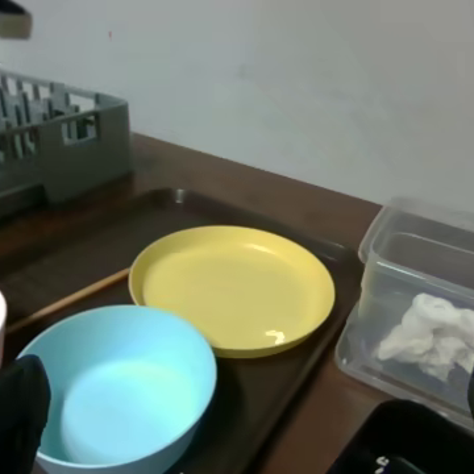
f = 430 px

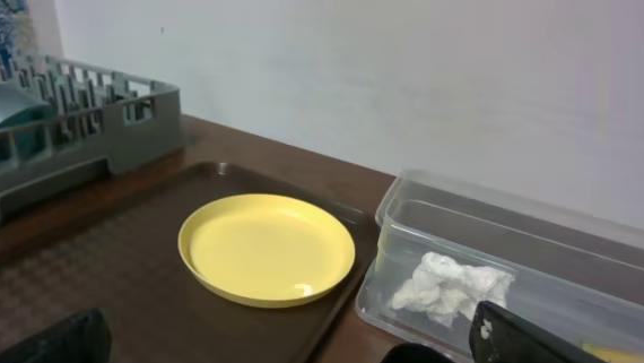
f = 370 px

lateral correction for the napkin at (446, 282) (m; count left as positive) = -0.126
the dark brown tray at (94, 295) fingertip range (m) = 0.287
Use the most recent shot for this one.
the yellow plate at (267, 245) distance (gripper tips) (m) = 0.311
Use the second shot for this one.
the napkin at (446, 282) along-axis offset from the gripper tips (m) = 0.161
